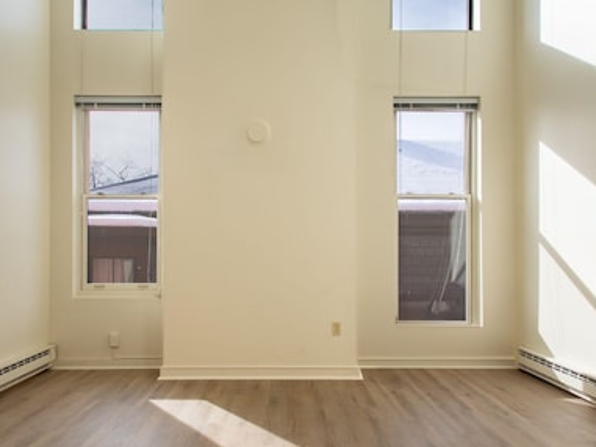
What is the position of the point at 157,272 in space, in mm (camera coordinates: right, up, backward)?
(-1289, -458, -4051)

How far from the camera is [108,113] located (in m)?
4.15

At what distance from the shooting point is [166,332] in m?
3.56

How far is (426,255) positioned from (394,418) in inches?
71.2

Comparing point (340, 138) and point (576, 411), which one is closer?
point (576, 411)

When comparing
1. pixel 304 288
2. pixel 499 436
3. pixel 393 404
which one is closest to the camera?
pixel 499 436

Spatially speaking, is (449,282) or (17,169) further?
(449,282)

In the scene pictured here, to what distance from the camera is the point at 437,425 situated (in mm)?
2600

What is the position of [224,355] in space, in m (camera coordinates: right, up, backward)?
(-0.60, -1.08, -3.57)

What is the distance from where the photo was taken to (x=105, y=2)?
4190 mm

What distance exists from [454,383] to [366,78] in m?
2.70

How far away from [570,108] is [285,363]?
2.88 meters

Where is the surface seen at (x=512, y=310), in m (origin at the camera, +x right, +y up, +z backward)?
(1.91, -0.79, -4.06)

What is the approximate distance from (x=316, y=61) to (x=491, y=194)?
195 cm

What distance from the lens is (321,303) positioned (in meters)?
3.66

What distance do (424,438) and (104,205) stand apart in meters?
3.26

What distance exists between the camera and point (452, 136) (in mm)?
4290

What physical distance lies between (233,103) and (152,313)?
1939 mm

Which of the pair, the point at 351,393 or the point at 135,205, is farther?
the point at 135,205

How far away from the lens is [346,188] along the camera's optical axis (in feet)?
12.2

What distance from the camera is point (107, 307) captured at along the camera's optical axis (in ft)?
12.8

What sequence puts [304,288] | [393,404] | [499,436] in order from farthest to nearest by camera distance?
[304,288], [393,404], [499,436]

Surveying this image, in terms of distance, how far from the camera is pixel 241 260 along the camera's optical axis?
3.65 meters
